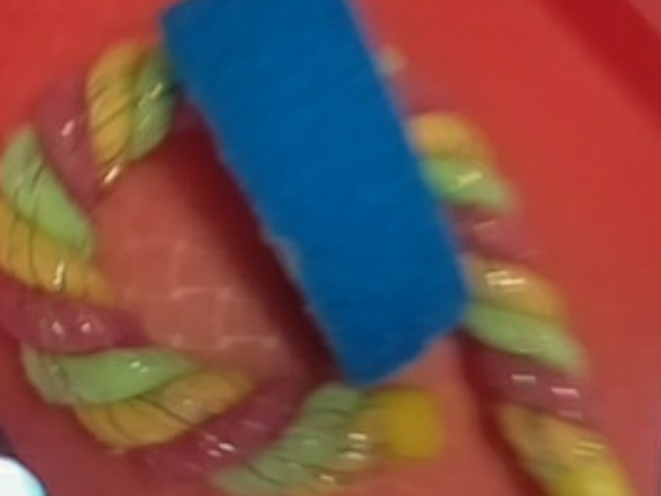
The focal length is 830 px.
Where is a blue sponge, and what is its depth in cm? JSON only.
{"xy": [270, 53], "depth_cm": 12.3}
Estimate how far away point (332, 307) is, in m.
0.127
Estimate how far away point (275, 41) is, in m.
0.123
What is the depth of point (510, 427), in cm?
14.5
